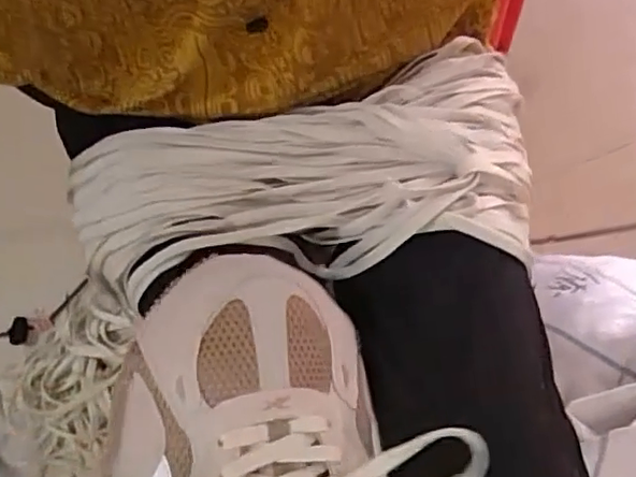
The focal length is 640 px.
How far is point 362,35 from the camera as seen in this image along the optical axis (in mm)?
380

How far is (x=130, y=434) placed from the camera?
1.049 ft

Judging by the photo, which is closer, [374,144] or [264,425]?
[264,425]

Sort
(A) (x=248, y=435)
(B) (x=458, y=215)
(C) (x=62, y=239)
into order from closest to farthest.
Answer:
(A) (x=248, y=435) < (B) (x=458, y=215) < (C) (x=62, y=239)

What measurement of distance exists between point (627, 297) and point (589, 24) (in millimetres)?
445

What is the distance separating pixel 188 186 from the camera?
0.385m

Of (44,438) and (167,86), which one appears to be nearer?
(167,86)

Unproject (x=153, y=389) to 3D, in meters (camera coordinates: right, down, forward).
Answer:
(-0.082, 0.075, 0.319)

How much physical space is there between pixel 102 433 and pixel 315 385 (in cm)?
46.7

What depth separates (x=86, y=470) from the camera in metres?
0.709

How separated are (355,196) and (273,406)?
0.448ft

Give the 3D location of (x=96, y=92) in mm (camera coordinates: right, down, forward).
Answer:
(-138, -91, 397)

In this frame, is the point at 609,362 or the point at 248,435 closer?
the point at 248,435

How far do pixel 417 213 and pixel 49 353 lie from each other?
0.534 meters

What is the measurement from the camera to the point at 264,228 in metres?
0.387

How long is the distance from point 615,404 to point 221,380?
44.9cm

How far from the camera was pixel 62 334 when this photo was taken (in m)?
0.730

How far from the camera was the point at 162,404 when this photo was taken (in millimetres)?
316

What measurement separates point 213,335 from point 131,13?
0.582 feet

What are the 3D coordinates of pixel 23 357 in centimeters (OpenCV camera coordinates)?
(-34.7, 14.0, 75.2)

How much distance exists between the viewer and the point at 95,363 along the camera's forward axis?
2.313 feet

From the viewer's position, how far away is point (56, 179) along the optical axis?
84.5 centimetres

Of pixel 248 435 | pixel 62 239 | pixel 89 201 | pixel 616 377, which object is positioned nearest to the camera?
pixel 248 435
